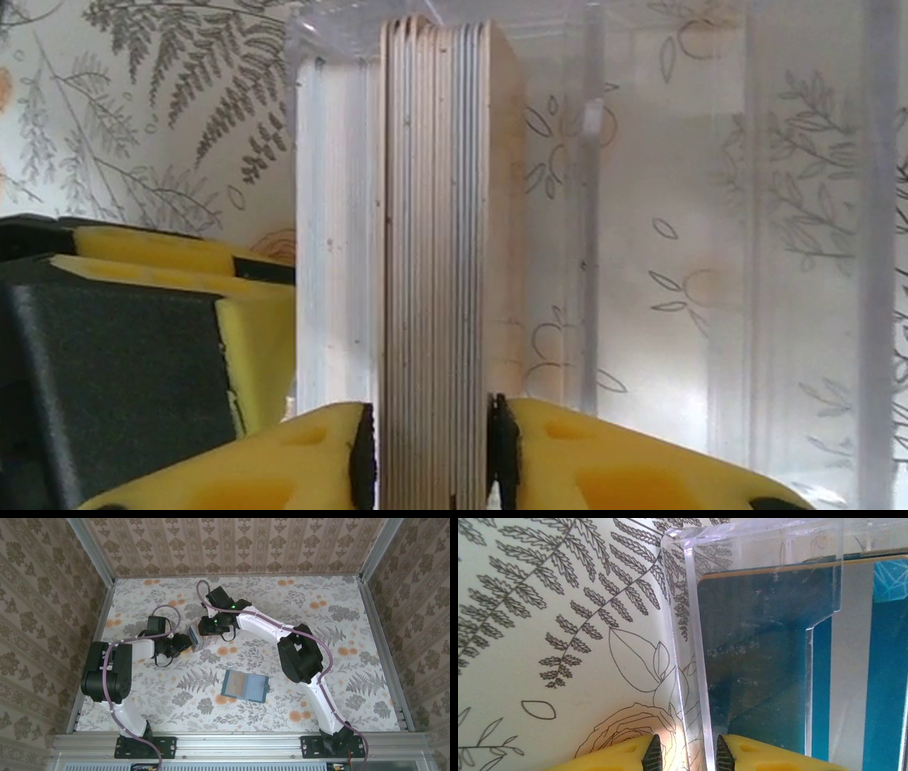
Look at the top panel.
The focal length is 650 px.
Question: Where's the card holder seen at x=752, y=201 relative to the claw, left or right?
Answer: Right

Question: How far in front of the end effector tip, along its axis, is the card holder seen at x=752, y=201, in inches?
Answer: 1.9 in

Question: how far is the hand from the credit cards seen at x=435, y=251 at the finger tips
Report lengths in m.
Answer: 0.026 m

